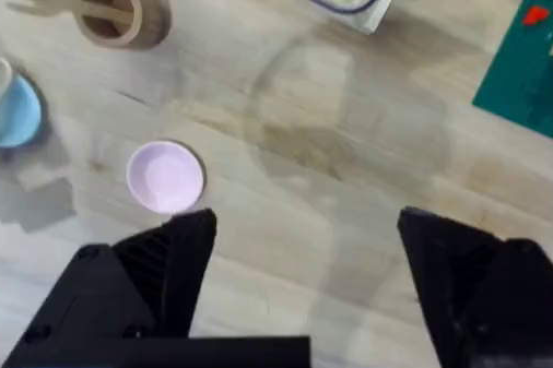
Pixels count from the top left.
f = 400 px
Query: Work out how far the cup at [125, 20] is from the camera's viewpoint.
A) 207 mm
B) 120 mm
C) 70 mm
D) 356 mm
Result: D
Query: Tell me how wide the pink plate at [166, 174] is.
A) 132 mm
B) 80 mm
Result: B
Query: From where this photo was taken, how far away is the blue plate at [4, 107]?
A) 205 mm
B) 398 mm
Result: B
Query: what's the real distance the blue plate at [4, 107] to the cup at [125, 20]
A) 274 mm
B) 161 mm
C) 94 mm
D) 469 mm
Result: B
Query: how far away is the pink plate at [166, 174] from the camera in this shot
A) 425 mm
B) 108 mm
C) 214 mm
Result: A
